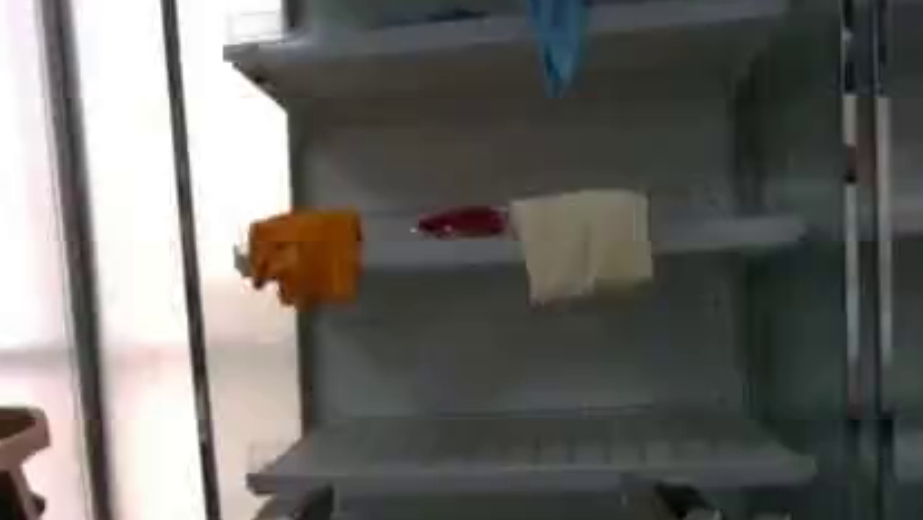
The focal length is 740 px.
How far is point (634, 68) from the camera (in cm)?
127.7
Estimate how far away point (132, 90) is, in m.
1.82
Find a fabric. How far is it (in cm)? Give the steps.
Position in the image: (580, 228)
Opposite edges: (522, 253), (647, 233)
Span in the image = sqrt((647 - 522)**2 + (253 - 233)**2) = 127 px
Real span ~ 18.9 cm
Distance from the camera = focal length * real span / span in the image = 740 * 18.9 / 127 = 110.1 cm
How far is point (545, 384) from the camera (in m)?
1.51
